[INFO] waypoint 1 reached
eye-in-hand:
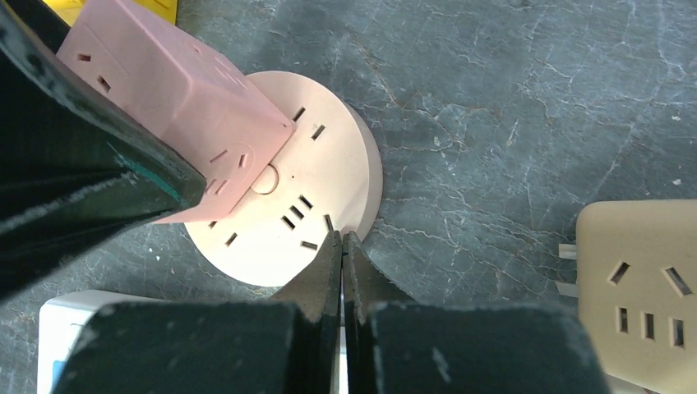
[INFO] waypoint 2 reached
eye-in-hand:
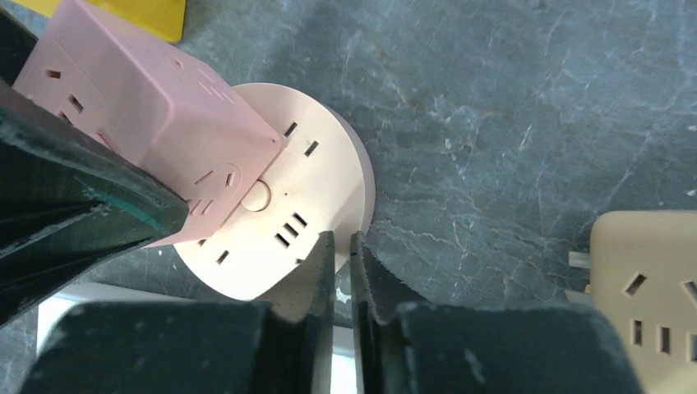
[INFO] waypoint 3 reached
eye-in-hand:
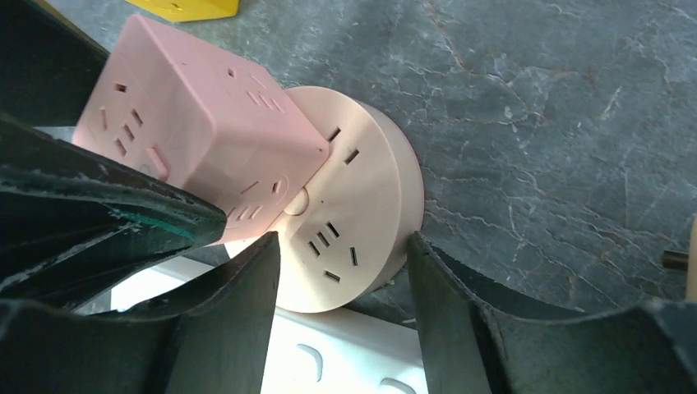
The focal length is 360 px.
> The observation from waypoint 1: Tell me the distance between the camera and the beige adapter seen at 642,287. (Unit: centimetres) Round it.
10 cm
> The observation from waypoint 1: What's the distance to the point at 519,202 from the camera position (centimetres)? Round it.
16 cm
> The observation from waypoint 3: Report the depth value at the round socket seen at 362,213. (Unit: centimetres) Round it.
14 cm
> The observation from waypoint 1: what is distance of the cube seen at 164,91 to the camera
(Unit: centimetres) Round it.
11 cm
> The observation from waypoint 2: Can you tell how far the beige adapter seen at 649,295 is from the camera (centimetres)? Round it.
10 cm
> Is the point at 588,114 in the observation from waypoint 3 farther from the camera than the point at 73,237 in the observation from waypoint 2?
Yes
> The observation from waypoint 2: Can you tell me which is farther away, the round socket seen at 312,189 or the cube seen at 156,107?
The round socket
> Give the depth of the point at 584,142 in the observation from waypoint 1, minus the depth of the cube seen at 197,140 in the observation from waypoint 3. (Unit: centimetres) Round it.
6 cm
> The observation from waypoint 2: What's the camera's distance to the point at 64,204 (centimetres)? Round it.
8 cm
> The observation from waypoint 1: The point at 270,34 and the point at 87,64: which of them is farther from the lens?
The point at 270,34
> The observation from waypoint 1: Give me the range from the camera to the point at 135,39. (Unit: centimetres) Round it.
11 cm
